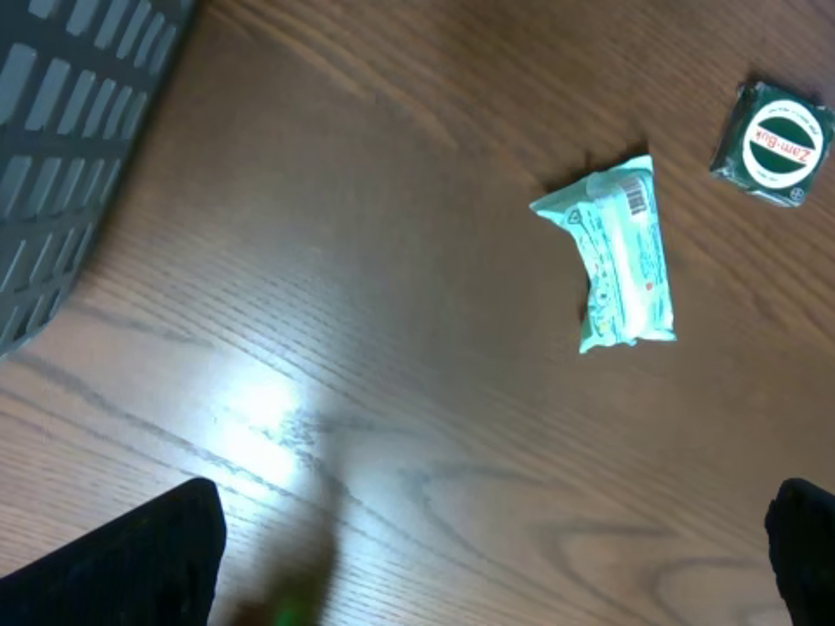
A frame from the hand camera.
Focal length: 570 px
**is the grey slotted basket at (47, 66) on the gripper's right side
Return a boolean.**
False

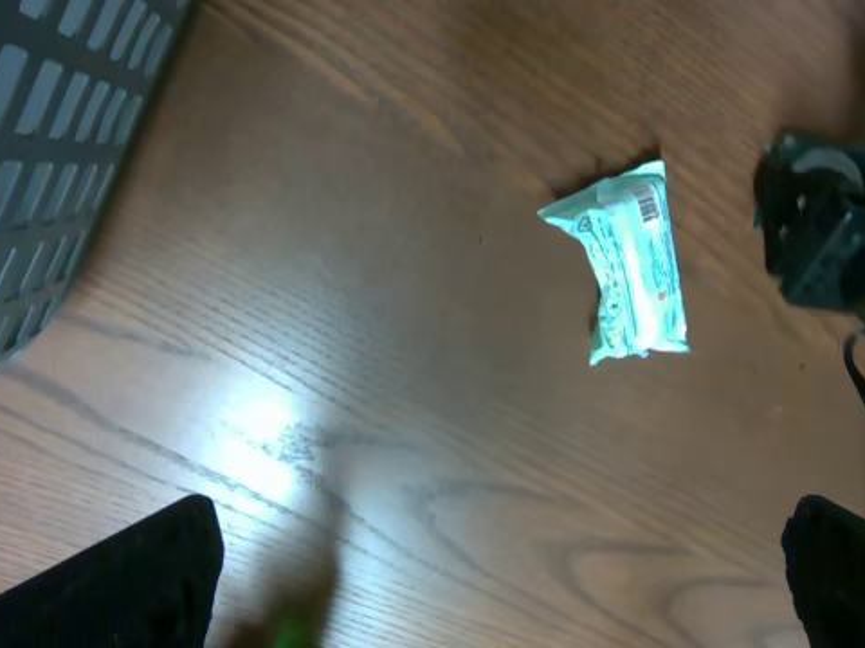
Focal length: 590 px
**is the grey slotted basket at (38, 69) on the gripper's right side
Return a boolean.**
False

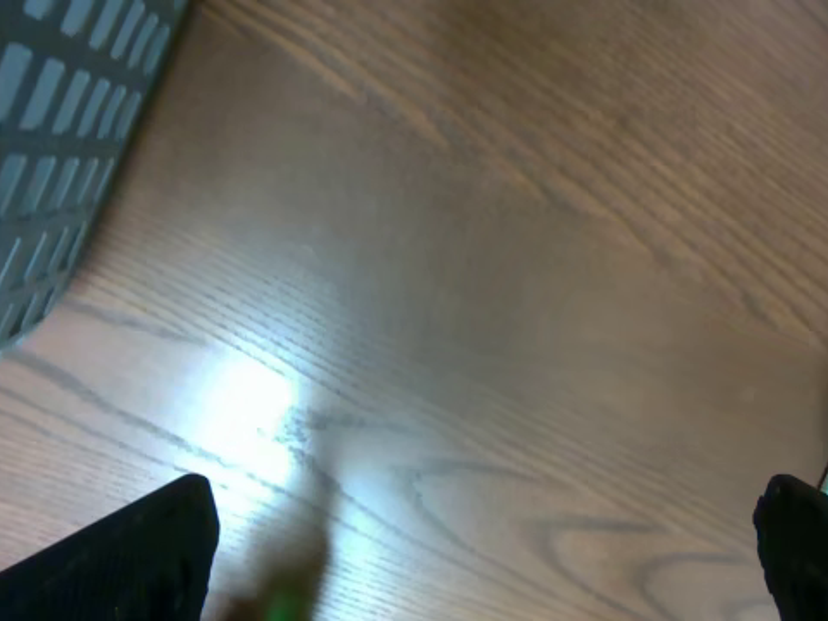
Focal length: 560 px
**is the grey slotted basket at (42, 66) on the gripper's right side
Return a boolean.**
False

